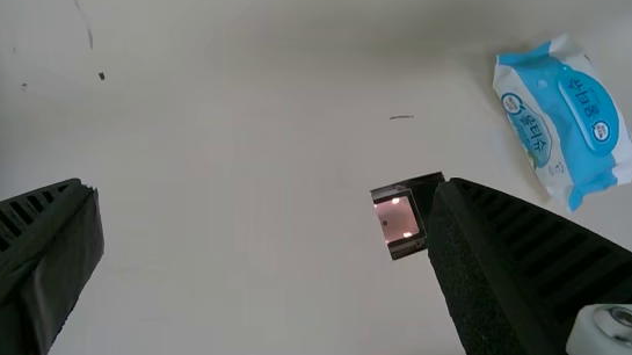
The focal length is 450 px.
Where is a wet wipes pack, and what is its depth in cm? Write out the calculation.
Position in the image: (566, 118)
Opposite edges: (531, 51), (602, 189)
Span in the image = √((602 - 531)² + (189 - 51)²) = 155 px
Physical span ≈ 13.4 cm
Depth = focal length · physical span / span in the image = 450 · 13.4 / 155 = 38.9 cm
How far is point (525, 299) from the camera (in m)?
0.07
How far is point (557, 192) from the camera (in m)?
0.39
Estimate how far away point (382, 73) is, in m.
0.41
